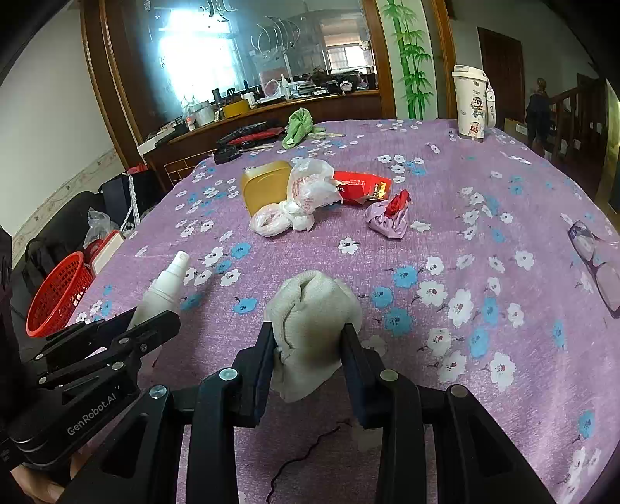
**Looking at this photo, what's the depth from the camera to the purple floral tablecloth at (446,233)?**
That's 0.204 metres.

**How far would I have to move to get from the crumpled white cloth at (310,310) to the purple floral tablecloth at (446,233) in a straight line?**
Straight line: 0.177 metres.

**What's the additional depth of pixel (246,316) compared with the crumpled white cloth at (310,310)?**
by 0.080 metres

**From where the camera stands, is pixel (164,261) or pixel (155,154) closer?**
I'd say pixel (164,261).

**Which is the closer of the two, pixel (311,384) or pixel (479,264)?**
Closer: pixel (311,384)

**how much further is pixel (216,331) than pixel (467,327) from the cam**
Around 0.045 metres deeper.

